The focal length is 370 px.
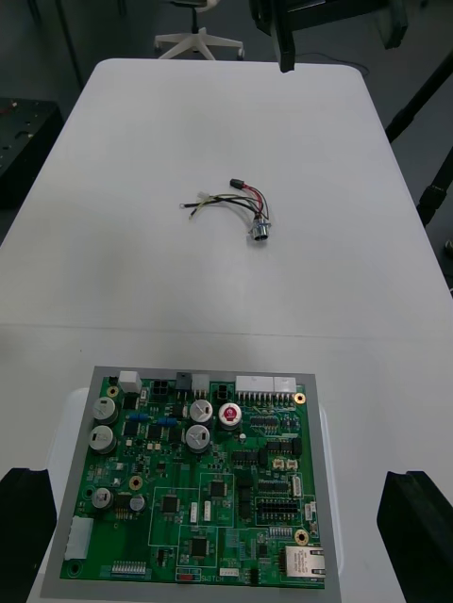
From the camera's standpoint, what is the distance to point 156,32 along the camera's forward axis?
9.630 ft

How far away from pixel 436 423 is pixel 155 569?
0.38 meters

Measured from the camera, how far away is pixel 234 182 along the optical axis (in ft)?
2.32

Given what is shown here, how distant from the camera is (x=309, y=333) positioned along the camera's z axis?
0.53 meters

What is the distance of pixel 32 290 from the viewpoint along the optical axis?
56.6cm

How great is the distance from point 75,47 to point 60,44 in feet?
0.34

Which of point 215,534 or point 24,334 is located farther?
point 24,334

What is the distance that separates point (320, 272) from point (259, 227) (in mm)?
130

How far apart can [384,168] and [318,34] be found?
3.04m

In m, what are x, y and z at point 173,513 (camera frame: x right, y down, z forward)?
(-0.034, 0.150, 0.261)

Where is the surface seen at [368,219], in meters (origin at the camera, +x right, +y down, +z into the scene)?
(0.265, -0.151, 0.666)

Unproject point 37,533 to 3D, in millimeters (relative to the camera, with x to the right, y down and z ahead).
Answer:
(-44, 55, 87)

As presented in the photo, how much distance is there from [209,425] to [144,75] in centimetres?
98.0

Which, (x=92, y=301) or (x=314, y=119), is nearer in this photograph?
(x=92, y=301)

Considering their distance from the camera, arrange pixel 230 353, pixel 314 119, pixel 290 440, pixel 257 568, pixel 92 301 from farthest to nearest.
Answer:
1. pixel 314 119
2. pixel 92 301
3. pixel 230 353
4. pixel 290 440
5. pixel 257 568

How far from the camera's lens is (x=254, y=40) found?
9.590 ft

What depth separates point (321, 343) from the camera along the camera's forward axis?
0.52 metres

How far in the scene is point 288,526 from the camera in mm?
256

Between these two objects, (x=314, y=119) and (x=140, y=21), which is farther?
(x=140, y=21)

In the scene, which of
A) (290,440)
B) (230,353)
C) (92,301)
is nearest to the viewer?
(290,440)

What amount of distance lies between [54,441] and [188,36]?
10.170 feet

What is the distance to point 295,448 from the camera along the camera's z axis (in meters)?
0.28

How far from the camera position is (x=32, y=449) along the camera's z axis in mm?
435
